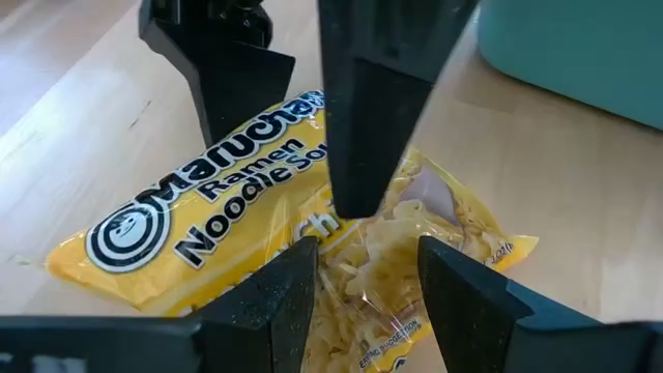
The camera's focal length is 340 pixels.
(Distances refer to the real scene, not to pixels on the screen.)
### How far is point x=425, y=145 to point x=155, y=137?
Roughly 15.4 cm in a straight line.

### distance point x=396, y=139 and point x=428, y=166
Roughly 4.6 cm in a straight line.

### What distance is point x=425, y=145 from the camera at?
17.9 cm, roughly.

### Which one is farther, camera-wise: point x=188, y=307 or point x=155, y=137?
Point x=155, y=137, by depth.

### Checking: how far is point x=396, y=139 from my camera right now?
I'd say 8.0 cm.

### Let me know the depth of point x=534, y=221.
I'd estimate 15.7 cm.

### Along the viewing direction, how far away is point x=419, y=336?
Roughly 10.9 cm.

